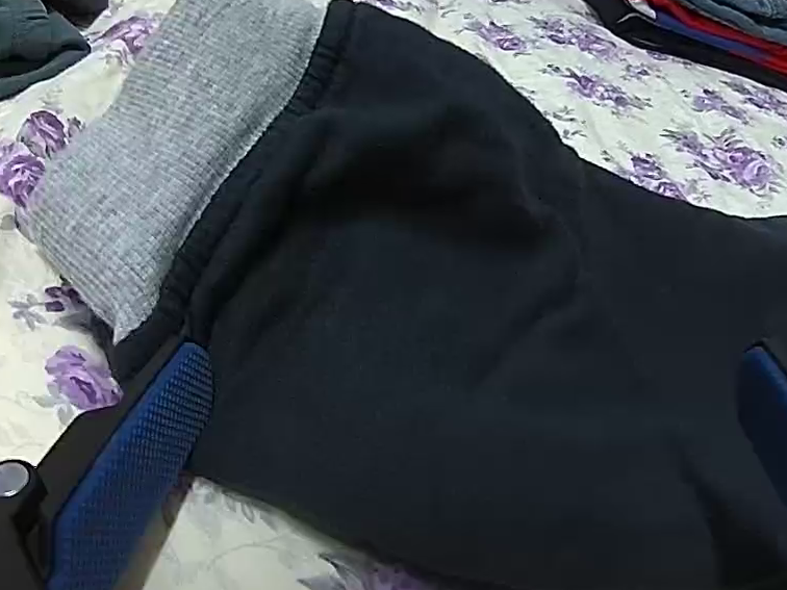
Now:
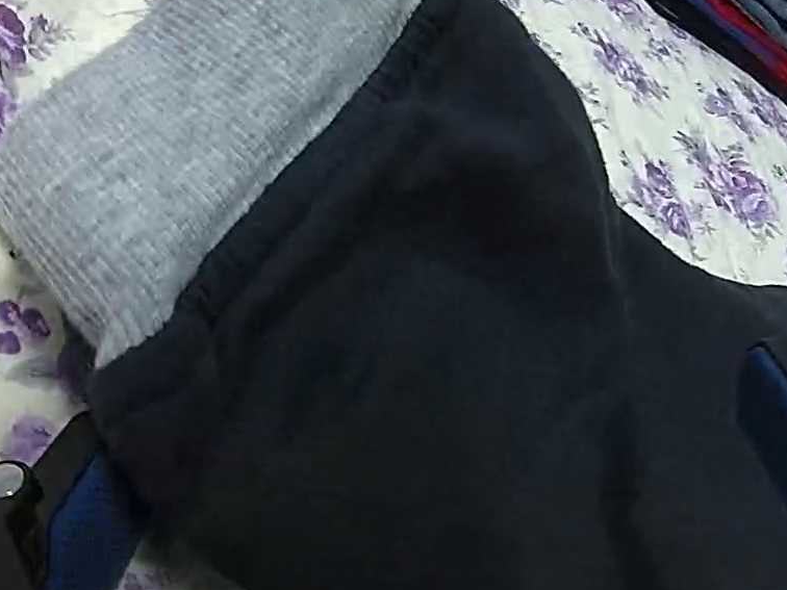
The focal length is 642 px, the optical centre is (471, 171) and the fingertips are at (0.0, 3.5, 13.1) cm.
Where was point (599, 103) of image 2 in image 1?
[575, 120]
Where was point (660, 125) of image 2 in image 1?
[644, 128]
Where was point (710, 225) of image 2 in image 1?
[707, 193]
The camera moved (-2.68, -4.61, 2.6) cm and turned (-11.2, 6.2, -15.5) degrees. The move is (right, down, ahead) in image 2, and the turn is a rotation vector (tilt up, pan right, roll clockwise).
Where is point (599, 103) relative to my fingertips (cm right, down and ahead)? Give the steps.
Same point in image 1: (575, 120)
Lens distortion: small
With the camera's turn undone = (575, 120) rotated by (11.2, -6.2, 15.5) degrees = (535, 14)
Disparity in y = 14 - 103 = -89 px
Pixels from centre = 14 - 171 = -157 px
Depth = (focal length * move down - pixels from centre * move ahead) / disparity = (642 * (-4.61) - (-157) * 2.6) / (-89) = (-2959.62 - (-408.2)) / (-89) = -2551.42 / (-89) = 28.7 cm
Right of the camera = (x - centre x) * depth / focal length = (599 - 471) * 28.7 / 642 = 5.7 cm
Down from the camera = (y - centre y) * depth / focal length = (103 - 171) * 28.7 / 642 = -3.0 cm
Offset = (right, down, depth) - fingertips = (5.7, -3.0, 28.7) - (0.0, 3.5, 13.1) = (5.7, -6.5, 15.6) cm
Between the fingers? no
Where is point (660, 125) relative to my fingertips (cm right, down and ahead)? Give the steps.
Same point in image 1: (644, 128)
Lens distortion: small
With the camera's turn undone = (644, 128) rotated by (11.2, -6.2, 15.5) degrees = (597, 42)
Disparity in y = 42 - 125 = -83 px
Pixels from centre = 42 - 171 = -129 px
Depth = (focal length * move down - pixels from centre * move ahead) / disparity = (642 * (-4.61) - (-129) * 2.6) / (-83) = (-2959.62 - (-335.4)) / (-83) = -2624.22 / (-83) = 31.6 cm
Right of the camera: about 9.6 cm
Down from the camera: about -2.3 cm
Offset = (right, down, depth) - fingertips = (9.6, -2.3, 31.6) - (0.0, 3.5, 13.1) = (9.6, -5.8, 18.5) cm
Between the fingers? no
